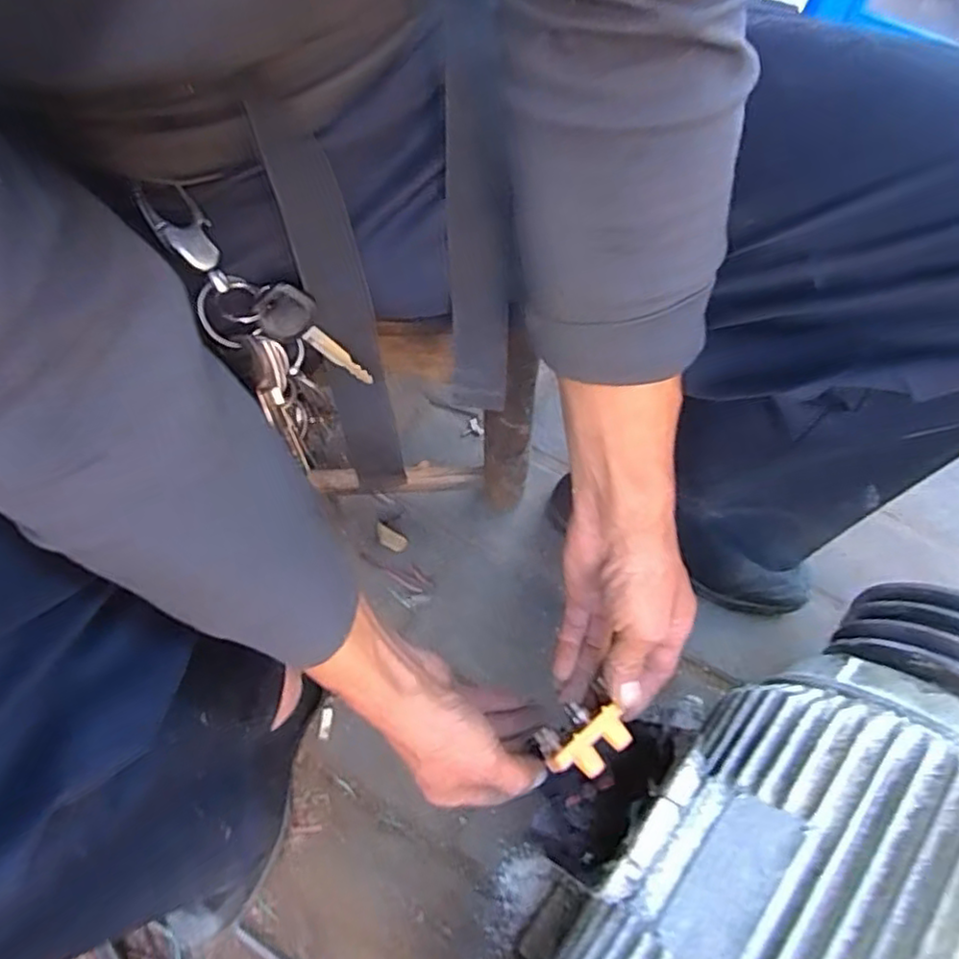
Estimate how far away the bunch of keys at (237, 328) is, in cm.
33.8
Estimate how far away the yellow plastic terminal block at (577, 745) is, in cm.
42.6
